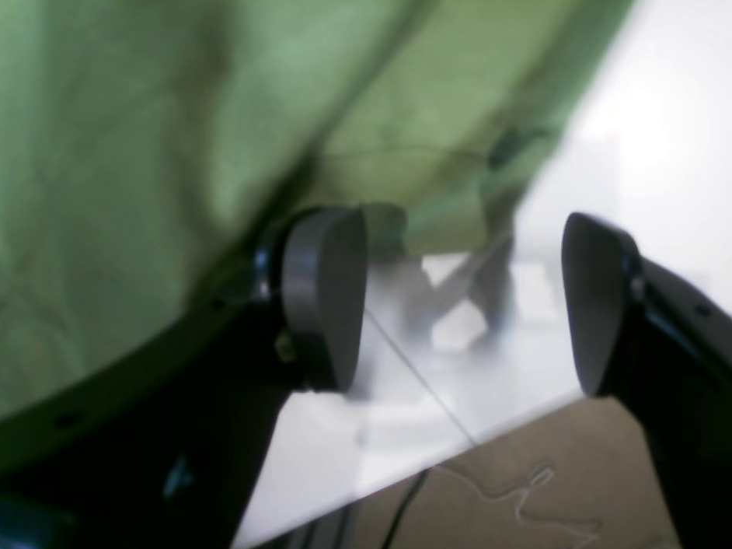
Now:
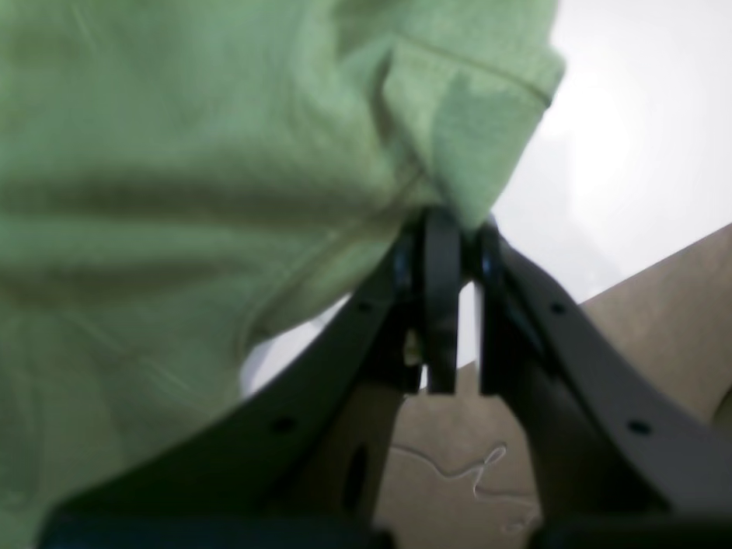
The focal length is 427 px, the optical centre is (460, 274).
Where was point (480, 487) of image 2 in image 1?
[524, 510]
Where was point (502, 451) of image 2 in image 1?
[549, 474]
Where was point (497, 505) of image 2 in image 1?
[542, 531]
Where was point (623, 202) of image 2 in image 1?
out of view
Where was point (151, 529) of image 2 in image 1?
on the gripper
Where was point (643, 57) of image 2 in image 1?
out of view
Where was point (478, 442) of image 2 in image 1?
[523, 463]
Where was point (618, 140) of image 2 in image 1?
out of view
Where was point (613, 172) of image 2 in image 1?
out of view
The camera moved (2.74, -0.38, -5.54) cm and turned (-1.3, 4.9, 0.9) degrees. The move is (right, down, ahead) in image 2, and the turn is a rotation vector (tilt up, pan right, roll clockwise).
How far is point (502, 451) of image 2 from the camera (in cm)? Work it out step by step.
In image 1: (549, 474)
Lens distortion: small
With the camera's turn undone = (549, 474) rotated by (1.3, -4.9, -0.9) degrees = (514, 458)
Parallax in x = 514 - 502 = 12 px
Pixels from centre = 514 - 460 = 54 px
Depth = (focal length · move right - pixels from centre · move ahead) / parallax = (427 · 2.74 - 54 · (-5.54)) / 12 = (1169.98 - (-299.16)) / 12 = 1469.14 / 12 = 122.4 cm
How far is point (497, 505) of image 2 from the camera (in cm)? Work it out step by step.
In image 1: (542, 531)
Lens distortion: small
With the camera's turn undone = (542, 531) rotated by (1.3, -4.9, -0.9) degrees = (508, 514)
Parallax in x = 508 - 497 = 11 px
Pixels from centre = 508 - 460 = 48 px
Depth = (focal length · move right - pixels from centre · move ahead) / parallax = (427 · 2.74 - 48 · (-5.54)) / 11 = (1169.98 - (-265.92)) / 11 = 1435.9 / 11 = 130.5 cm
